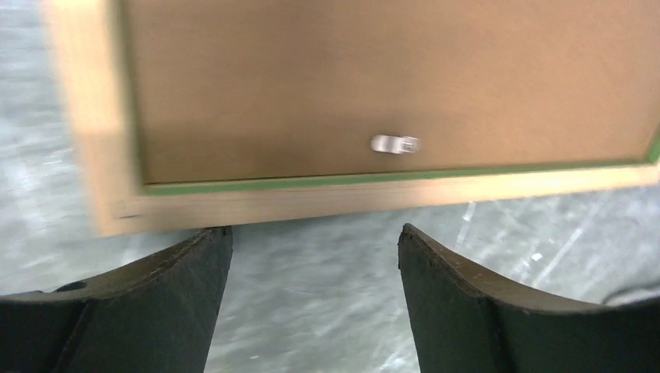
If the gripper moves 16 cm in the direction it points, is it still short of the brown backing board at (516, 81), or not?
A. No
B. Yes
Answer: A. No
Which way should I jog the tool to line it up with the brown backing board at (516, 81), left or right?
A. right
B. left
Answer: A. right
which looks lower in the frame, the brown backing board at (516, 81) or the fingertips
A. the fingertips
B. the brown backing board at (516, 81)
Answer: A. the fingertips
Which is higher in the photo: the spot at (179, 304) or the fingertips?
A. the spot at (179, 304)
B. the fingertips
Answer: B. the fingertips
